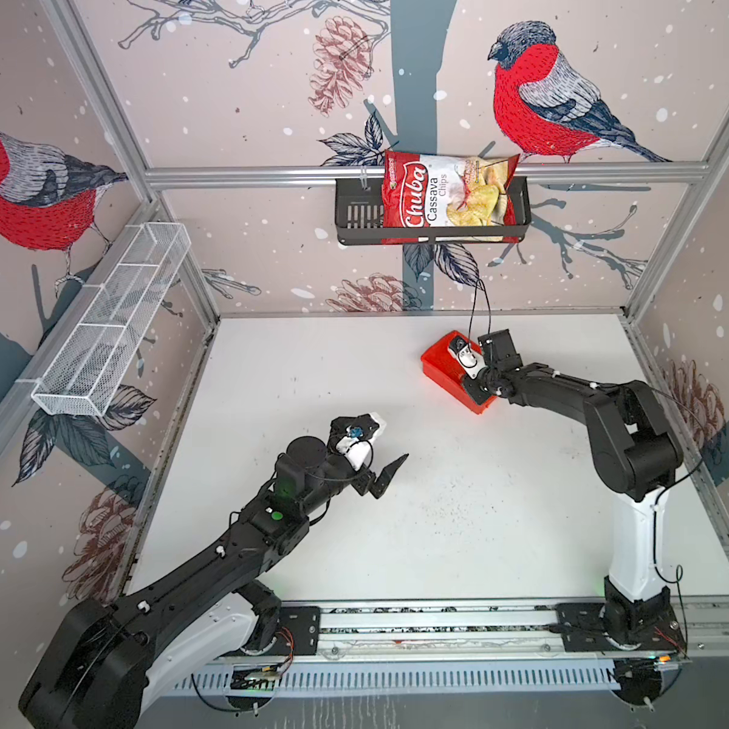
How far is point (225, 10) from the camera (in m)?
0.753
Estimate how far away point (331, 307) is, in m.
1.259
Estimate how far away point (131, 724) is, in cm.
43.3
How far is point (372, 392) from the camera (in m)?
1.072
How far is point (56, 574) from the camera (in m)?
0.732
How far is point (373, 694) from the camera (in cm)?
69.3
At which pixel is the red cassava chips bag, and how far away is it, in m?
(421, 189), 0.889 m
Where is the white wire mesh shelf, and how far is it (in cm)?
(83, 378), 70.7 cm
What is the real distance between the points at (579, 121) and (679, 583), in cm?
88.3
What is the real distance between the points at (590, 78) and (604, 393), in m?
0.630
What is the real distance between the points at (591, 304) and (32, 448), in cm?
129.2
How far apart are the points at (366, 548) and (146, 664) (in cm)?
47.1
